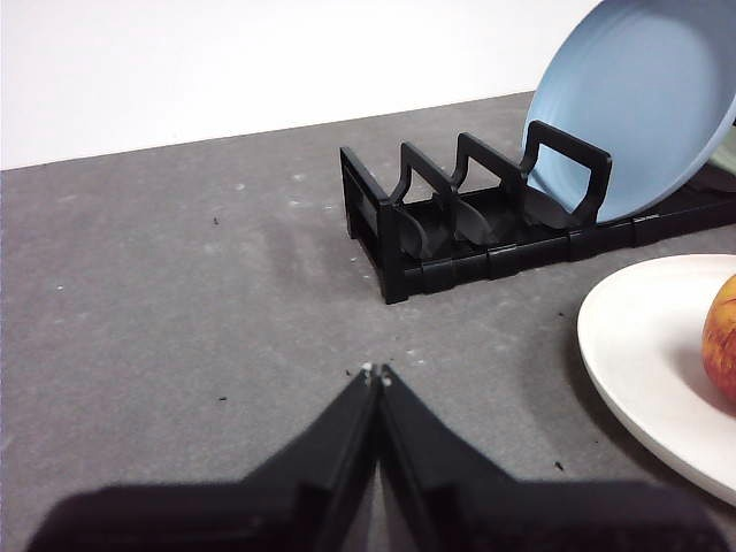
Tell me the distance between the camera and the spot at (5,53). [m] -> Looks like 0.627 m.
At what distance from the camera does the spot at (98,258) appear? [m] -> The depth is 0.454 m.
For this image, determine the depth of the spot at (258,526). [m] -> That's 0.052 m.
What distance is the spot at (145,358) from the camera at? [m] -> It's about 0.335 m away.
How much distance separates the camera from the spot at (191,393)? [m] -> Roughly 0.305 m.
How far away does the spot at (713,439) sit from the point where this was shot? [m] -> It's roughly 0.250 m from the lens.
I want to know how far the spot at (145,358) is from the spot at (510,418). [m] -> Looks like 0.227 m.
Say the depth of the spot at (510,418). [m] -> Roughly 0.275 m.
